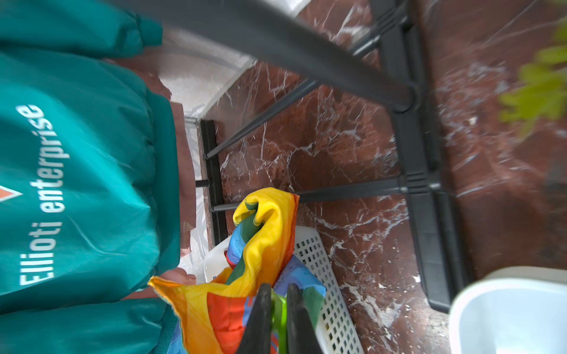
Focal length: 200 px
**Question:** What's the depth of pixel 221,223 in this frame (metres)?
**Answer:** 0.618 meters

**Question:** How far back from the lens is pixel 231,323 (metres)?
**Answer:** 0.153 meters

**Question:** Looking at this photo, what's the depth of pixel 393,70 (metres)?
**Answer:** 0.204 meters

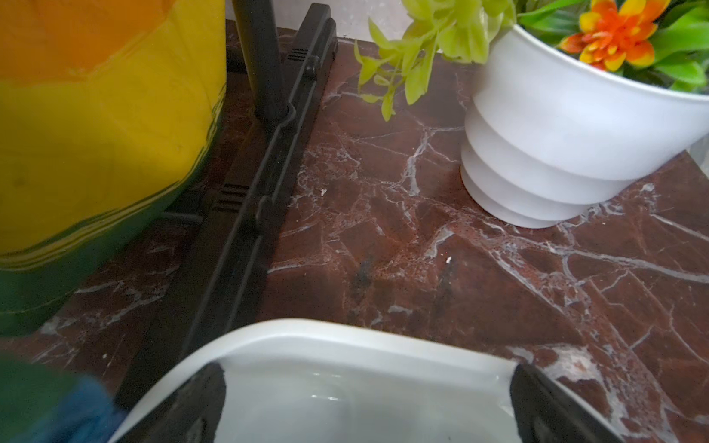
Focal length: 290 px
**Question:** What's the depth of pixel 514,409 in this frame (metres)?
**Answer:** 0.094 meters

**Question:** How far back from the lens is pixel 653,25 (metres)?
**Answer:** 0.109 meters

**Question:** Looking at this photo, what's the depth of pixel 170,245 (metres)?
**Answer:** 0.192 meters

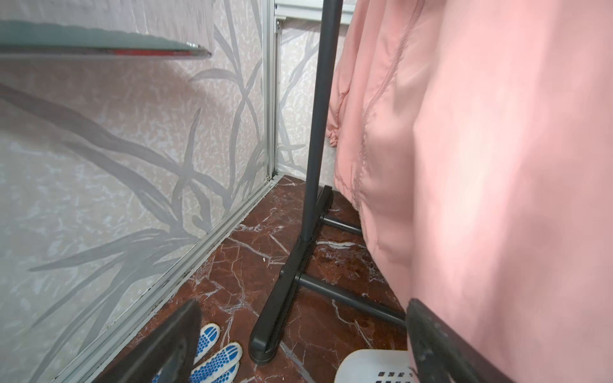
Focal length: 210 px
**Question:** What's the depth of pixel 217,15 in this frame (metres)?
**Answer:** 0.387 meters

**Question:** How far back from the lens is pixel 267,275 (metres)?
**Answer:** 0.395 meters

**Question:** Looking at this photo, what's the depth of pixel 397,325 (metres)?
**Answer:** 0.336 meters

